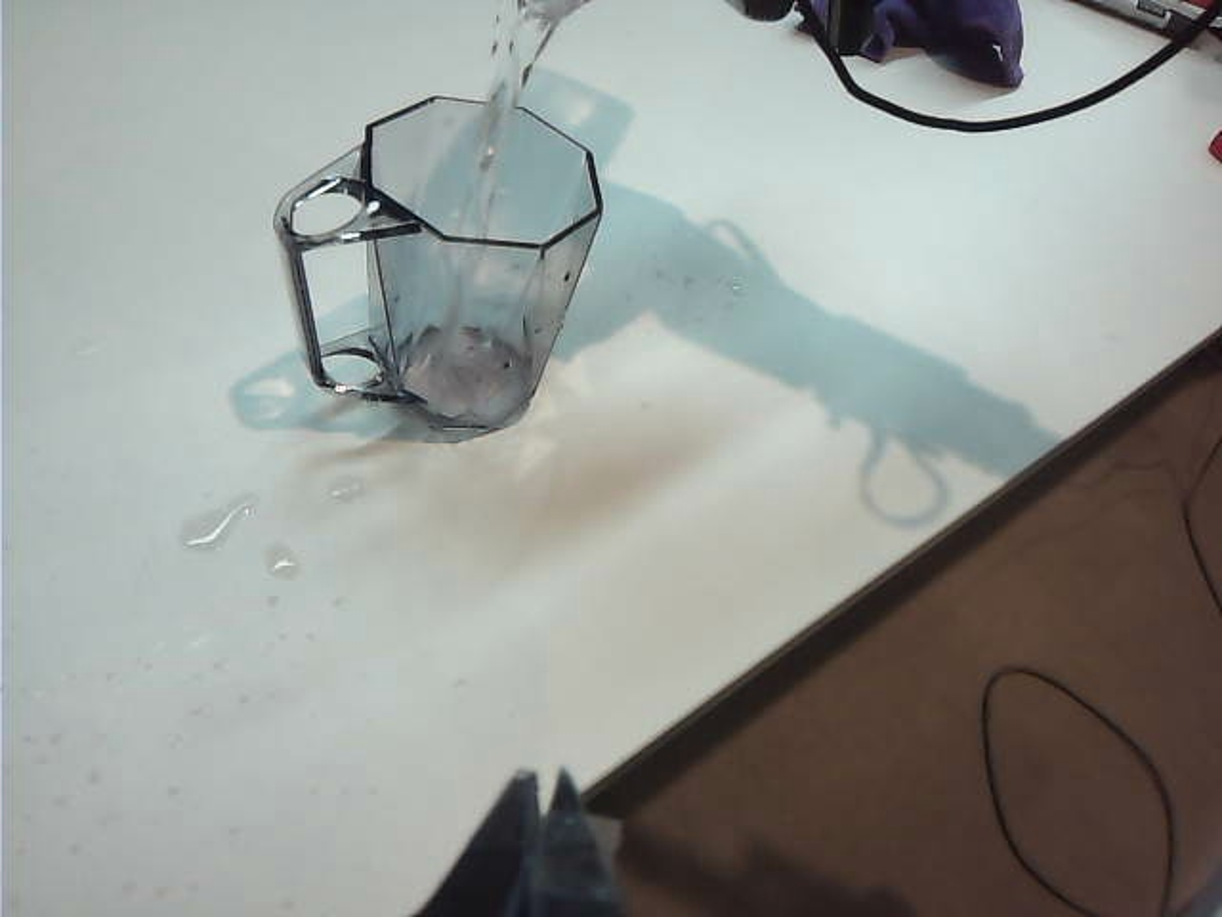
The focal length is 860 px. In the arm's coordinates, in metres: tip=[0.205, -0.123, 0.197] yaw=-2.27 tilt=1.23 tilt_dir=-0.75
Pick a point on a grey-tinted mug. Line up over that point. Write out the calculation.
Grey-tinted mug: pixel (468, 266)
Where the gripper would land: below the picture
Error right in the picture ~ -0.033 m
Error up in the picture ~ 0.201 m
Picture right, in the arm's axes = (cos(yaw), sin(yaw)) = (cos(-2.27), sin(-2.27)) = (-0.644, -0.765)
Picture up, in the arm's axes = (-sin(yaw), cos(yaw)) = (0.765, -0.644)
Move = error right * picture right + error up * picture up = -0.033 * (-0.644, -0.765) + 0.201 * (0.765, -0.644) = (0.175, -0.104) m
Goal = tip + move = (0.205, -0.123) + (0.175, -0.104) = (0.380, -0.227) m
Length of the move = sqrt(0.175**2 + (-0.104)**2) = 0.204 m
Already lined up (within 0.02 m)? 0.204 >= 0.02, so no
